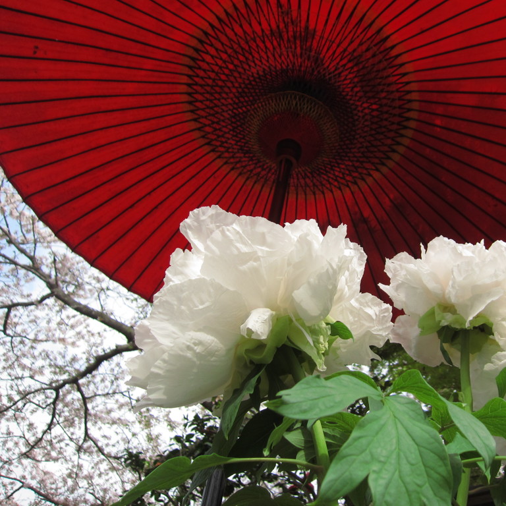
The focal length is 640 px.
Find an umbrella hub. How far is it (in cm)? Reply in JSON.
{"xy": [292, 127], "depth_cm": 113.6}
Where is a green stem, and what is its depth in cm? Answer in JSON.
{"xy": [316, 425], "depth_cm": 44.1}
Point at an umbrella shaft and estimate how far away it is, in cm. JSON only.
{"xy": [283, 175], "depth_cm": 111.6}
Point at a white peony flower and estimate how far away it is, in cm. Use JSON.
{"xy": [252, 307], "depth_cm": 46.5}
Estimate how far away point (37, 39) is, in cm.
101.3
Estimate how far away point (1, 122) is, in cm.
110.5
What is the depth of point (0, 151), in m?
1.121
